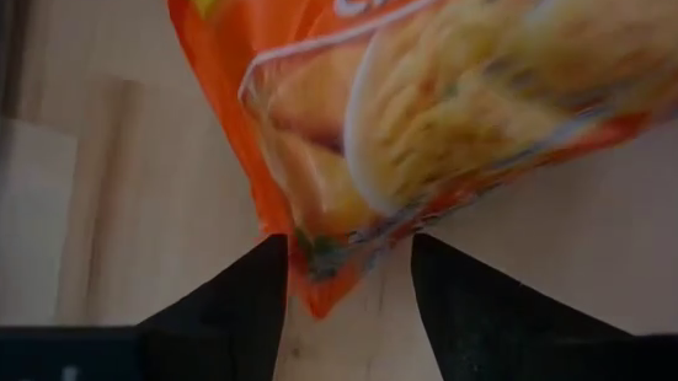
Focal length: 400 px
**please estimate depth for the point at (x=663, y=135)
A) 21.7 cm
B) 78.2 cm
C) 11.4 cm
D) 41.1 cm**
C

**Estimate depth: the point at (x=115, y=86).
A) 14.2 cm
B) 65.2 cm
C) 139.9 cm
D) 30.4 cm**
A

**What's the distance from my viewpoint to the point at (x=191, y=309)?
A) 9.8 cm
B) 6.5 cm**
B

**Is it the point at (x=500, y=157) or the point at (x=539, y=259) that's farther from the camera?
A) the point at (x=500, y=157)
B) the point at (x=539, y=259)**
B

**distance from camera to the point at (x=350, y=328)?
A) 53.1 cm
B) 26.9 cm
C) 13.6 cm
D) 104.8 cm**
C

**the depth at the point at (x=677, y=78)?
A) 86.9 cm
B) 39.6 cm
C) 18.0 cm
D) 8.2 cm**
D

